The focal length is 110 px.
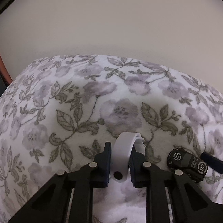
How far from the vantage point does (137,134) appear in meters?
0.113

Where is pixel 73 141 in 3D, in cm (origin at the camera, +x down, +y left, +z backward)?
(4.5, 5.8, -14.8)

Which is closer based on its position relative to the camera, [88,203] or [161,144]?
[88,203]

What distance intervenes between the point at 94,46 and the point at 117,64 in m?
0.132

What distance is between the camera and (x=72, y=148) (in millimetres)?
142

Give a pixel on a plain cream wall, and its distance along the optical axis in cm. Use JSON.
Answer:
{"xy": [118, 34], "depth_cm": 24.9}

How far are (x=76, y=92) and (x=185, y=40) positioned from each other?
0.306 metres

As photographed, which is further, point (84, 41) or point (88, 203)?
point (84, 41)

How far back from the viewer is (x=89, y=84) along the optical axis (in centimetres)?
21.6

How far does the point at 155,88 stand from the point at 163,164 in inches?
5.70

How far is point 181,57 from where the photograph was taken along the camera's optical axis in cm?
22.3

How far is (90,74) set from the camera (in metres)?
0.238

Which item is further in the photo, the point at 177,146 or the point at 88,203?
the point at 177,146

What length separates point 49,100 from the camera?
201mm

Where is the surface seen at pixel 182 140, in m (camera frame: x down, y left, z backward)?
(0.044, -0.112, -0.136)

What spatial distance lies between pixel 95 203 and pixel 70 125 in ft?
0.412

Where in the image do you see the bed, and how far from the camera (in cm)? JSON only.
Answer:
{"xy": [67, 102], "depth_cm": 19.2}

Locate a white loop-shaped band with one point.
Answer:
[124, 154]

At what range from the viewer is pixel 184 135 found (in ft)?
0.457

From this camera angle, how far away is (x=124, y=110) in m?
0.174
